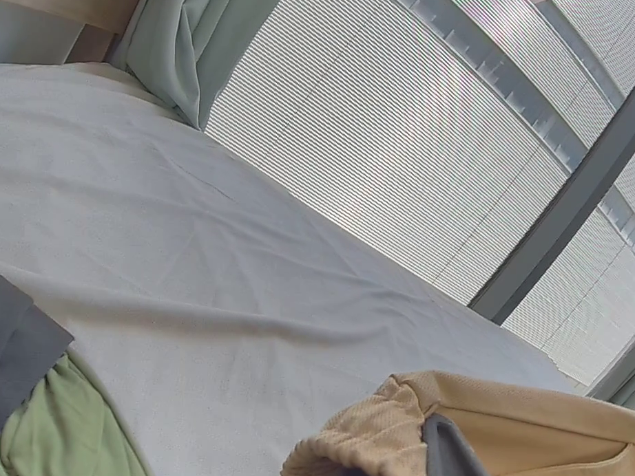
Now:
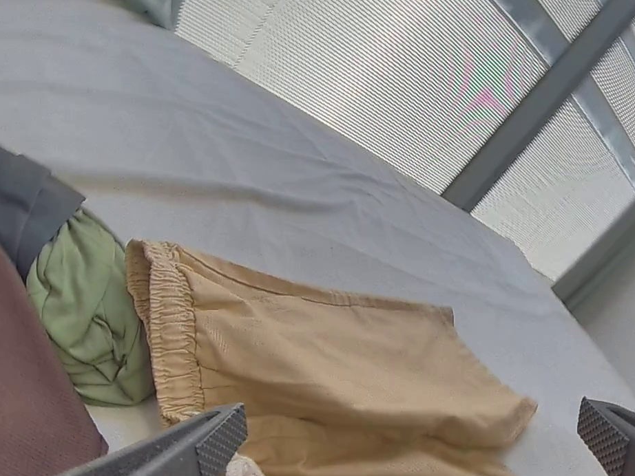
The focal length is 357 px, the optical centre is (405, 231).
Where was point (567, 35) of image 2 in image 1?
[583, 137]
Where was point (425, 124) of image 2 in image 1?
[452, 234]
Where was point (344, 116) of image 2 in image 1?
[369, 226]
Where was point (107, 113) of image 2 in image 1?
[116, 220]
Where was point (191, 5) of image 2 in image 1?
[219, 106]
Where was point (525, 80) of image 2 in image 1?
[546, 185]
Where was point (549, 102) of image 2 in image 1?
[575, 211]
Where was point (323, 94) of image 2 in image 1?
[349, 203]
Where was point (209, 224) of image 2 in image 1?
[225, 370]
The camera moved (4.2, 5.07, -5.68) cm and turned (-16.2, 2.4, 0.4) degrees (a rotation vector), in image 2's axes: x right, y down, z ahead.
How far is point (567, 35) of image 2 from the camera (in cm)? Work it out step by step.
Same point in image 1: (583, 137)
Lens distortion: too large to triangulate
Estimated depth: about 132.1 cm
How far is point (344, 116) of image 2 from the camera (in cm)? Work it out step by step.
Same point in image 1: (369, 226)
Lens distortion: small
With the camera's turn undone = (369, 226) rotated by (16.2, -2.4, -0.4) degrees = (351, 122)
Parallax in x = 351 - 344 = 7 px, too small to triangulate
Estimated depth: about 122.4 cm
